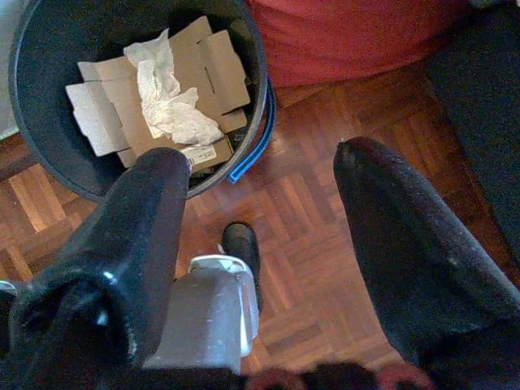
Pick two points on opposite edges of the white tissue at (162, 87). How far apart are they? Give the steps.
Real size ~ 16.0 cm
Opposite edges: (139, 43), (192, 143)
Apparent size = sqrt((192 - 139)**2 + (143 - 43)**2) = 113 px
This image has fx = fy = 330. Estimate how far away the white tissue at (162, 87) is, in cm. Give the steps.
Depth = focal length * real size / apparent size = 330 * 16.0 / 113 = 46.7 cm
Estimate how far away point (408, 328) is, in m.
0.066
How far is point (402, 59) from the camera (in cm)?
55.4
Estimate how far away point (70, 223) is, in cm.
67.6
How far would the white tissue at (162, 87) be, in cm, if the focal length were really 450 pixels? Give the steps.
Depth = focal length * real size / apparent size = 450 * 16.0 / 113 = 63.7 cm
